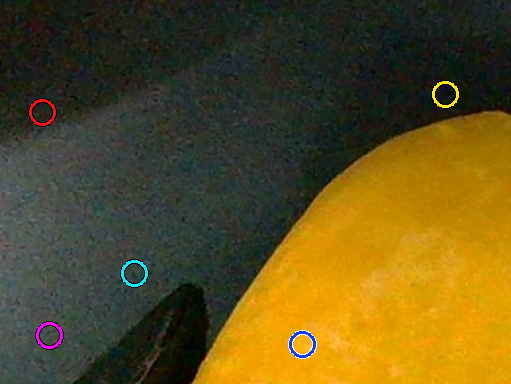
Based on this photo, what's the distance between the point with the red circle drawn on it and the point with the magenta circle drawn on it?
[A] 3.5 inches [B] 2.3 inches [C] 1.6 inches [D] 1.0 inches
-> [C] 1.6 inches
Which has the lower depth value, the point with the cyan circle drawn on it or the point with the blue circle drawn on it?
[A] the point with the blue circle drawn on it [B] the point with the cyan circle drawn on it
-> [A] the point with the blue circle drawn on it
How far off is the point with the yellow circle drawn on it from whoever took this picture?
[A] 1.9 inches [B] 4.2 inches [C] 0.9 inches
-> [B] 4.2 inches
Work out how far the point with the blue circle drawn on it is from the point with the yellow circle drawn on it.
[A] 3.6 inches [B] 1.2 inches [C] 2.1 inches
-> [C] 2.1 inches
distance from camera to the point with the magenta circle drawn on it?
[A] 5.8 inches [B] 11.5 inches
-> [A] 5.8 inches
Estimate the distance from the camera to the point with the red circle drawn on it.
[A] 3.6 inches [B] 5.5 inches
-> [B] 5.5 inches
